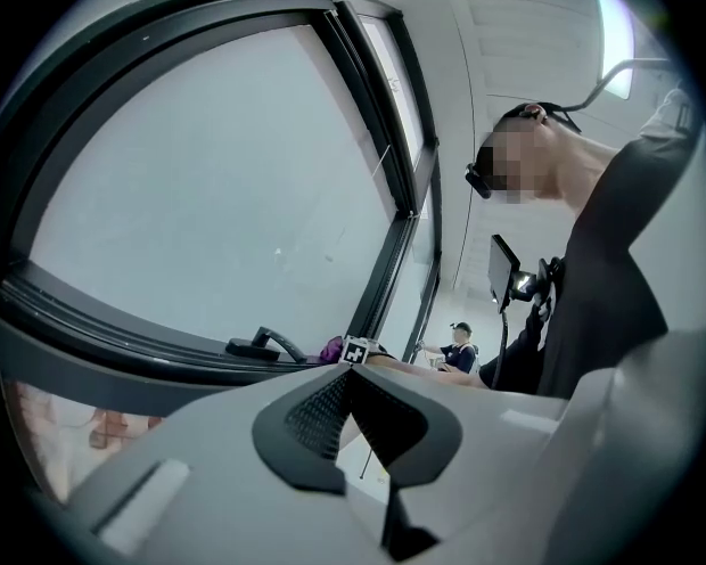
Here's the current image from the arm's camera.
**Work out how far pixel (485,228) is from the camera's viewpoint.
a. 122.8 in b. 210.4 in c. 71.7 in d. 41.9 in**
c

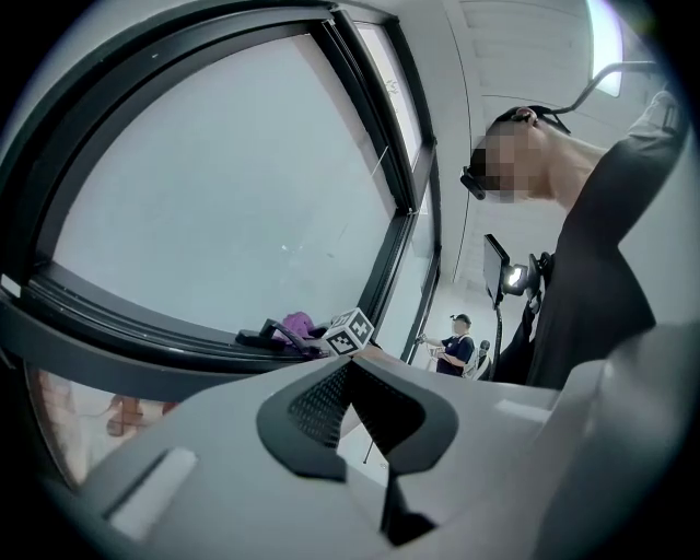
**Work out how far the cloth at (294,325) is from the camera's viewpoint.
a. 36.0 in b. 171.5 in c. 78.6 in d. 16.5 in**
d

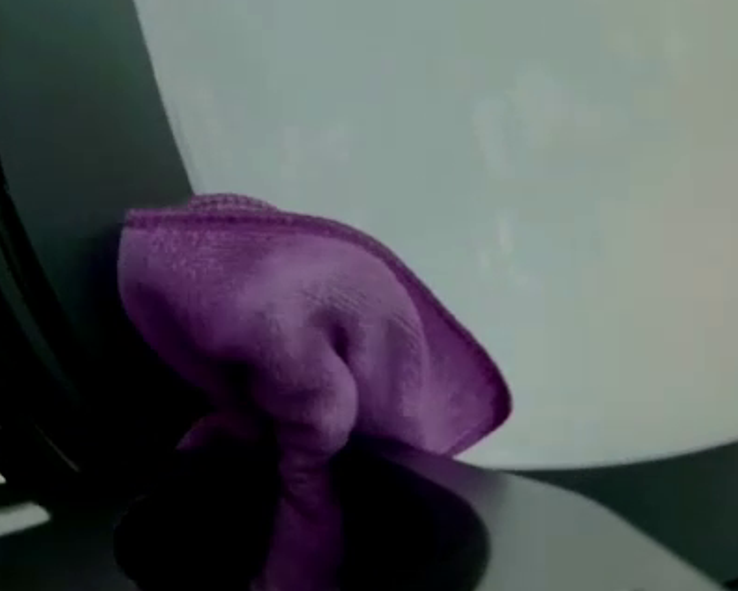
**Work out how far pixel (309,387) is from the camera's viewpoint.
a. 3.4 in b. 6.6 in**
a

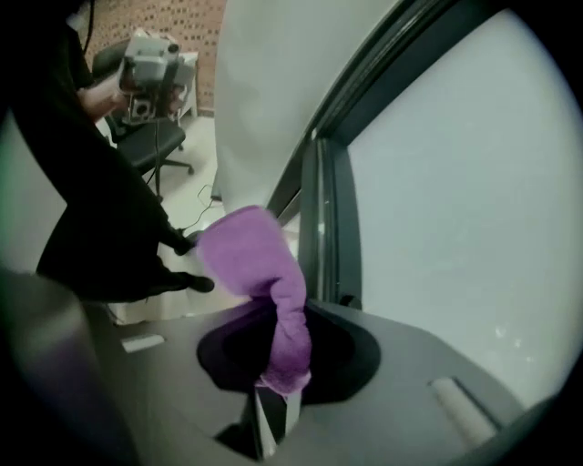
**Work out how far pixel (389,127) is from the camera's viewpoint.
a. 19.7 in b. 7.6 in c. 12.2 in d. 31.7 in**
b

